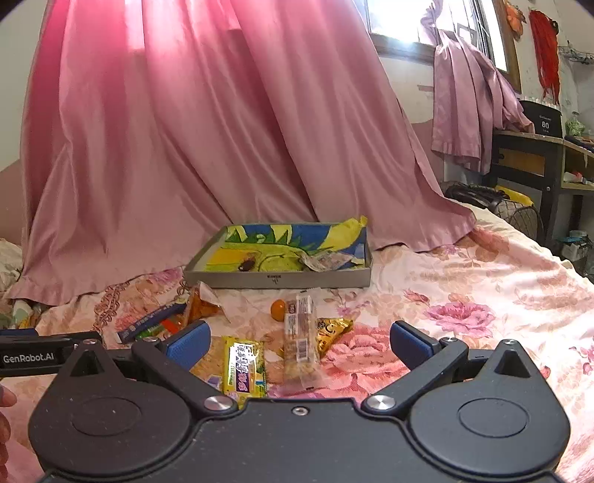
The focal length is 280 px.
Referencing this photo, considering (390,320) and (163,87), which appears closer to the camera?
(390,320)

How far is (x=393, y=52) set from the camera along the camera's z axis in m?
0.69

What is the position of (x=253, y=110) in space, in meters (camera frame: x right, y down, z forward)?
(-0.121, -0.375, 0.634)

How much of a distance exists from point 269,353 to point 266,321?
0.07 m

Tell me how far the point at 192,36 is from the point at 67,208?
20.45 inches

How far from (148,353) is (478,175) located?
1138 mm

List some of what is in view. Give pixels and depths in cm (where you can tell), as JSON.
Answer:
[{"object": "small orange ball", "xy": [277, 309], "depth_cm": 41.8}, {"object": "long clear-wrapped bar", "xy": [300, 340]}, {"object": "yellow bar", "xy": [244, 366], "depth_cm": 30.8}, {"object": "small gold packet", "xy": [332, 329], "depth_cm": 37.9}, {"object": "shallow grey tray", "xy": [277, 277], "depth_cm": 48.4}]

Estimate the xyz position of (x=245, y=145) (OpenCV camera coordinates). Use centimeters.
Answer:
(-14.0, -28.1, 65.6)

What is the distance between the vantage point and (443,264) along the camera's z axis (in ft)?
1.63

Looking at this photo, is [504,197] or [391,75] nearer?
[504,197]

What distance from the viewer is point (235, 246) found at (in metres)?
0.68

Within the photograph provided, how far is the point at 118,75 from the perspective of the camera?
1.698ft

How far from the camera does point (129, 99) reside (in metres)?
0.57

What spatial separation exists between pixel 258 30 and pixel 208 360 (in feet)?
2.29

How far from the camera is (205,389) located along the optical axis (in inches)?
2.37

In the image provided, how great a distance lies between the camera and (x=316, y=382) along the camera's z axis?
302 mm

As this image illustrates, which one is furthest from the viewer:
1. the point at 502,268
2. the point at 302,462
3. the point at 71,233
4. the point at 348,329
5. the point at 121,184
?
the point at 121,184

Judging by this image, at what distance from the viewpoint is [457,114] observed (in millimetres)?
725
